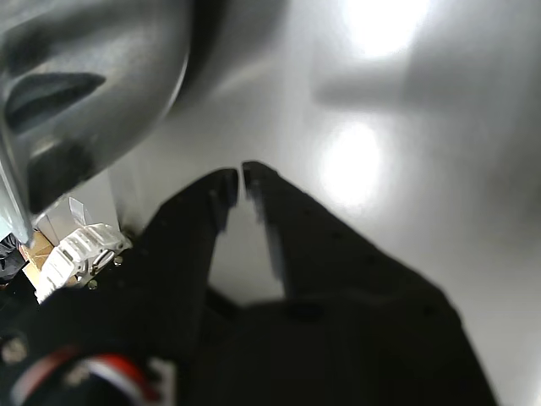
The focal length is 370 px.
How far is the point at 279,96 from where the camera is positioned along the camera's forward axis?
0.480 ft

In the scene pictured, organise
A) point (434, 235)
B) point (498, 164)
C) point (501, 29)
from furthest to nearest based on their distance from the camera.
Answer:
point (434, 235), point (498, 164), point (501, 29)

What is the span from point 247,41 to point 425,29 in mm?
73

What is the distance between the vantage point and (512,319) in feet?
0.437

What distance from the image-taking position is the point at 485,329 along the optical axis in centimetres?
14.7

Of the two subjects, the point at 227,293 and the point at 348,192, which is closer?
the point at 348,192

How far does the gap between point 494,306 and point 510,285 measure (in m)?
0.016

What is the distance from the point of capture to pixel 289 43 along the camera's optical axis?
12.9 centimetres

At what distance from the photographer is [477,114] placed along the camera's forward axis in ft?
0.335

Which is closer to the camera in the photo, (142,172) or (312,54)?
(312,54)

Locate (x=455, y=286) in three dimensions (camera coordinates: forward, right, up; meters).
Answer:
(0.146, 0.089, -0.037)

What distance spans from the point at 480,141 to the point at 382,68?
4.3cm

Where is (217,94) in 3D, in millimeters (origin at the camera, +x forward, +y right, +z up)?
(164, -21, 52)

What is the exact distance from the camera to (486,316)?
0.143 m

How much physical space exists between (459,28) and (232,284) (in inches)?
8.71

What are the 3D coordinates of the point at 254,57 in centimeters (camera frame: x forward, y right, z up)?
(14.2, -0.3, 6.1)

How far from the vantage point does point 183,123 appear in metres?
0.189

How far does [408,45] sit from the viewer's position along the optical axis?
10.3 centimetres

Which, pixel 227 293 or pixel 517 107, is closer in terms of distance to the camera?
pixel 517 107

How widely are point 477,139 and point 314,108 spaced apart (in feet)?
0.215

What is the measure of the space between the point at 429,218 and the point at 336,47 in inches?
3.03

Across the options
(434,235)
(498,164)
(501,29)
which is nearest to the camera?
(501,29)

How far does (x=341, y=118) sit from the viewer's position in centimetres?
13.6
